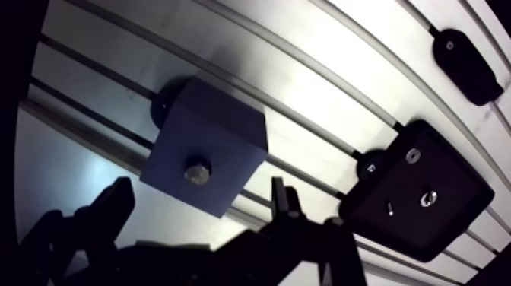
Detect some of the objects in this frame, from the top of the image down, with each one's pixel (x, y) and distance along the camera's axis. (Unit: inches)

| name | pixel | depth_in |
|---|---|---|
| blue box | [204, 121] | 7.7 |
| small metal screw | [413, 156] | 11.1 |
| silver metal bolt | [198, 174] | 8.0 |
| small metal screw | [429, 198] | 12.2 |

